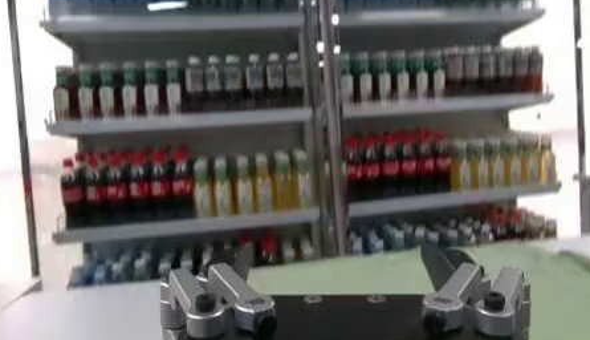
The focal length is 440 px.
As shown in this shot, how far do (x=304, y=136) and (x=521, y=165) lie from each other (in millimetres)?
876

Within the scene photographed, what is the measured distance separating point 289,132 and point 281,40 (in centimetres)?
37.9

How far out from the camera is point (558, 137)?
7.550 feet

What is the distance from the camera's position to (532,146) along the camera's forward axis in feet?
5.465

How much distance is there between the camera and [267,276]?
71.8 centimetres

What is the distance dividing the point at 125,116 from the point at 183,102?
0.198 metres

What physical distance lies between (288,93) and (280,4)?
1.079 ft

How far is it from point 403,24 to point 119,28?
1.026m

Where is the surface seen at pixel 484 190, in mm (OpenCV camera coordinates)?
(717, 77, 1632)

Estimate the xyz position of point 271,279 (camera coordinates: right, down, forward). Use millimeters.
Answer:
(-37, 172, 704)

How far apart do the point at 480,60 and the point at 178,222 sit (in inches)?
49.92

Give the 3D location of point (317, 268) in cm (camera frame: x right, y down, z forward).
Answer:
(3.8, 16.4, 73.9)

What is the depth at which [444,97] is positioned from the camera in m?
1.667

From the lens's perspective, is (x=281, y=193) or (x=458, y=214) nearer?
(x=281, y=193)

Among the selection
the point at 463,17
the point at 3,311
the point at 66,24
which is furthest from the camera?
the point at 463,17

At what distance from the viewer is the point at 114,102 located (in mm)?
1495

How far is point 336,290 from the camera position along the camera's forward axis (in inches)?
25.46

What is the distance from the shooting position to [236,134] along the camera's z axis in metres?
1.828

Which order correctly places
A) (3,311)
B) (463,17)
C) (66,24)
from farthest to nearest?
(463,17), (66,24), (3,311)

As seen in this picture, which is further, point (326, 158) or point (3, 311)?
point (326, 158)

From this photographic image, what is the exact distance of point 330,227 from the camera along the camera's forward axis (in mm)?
1504

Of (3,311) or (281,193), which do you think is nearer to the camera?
(3,311)

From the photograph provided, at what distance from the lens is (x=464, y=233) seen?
165.3 centimetres
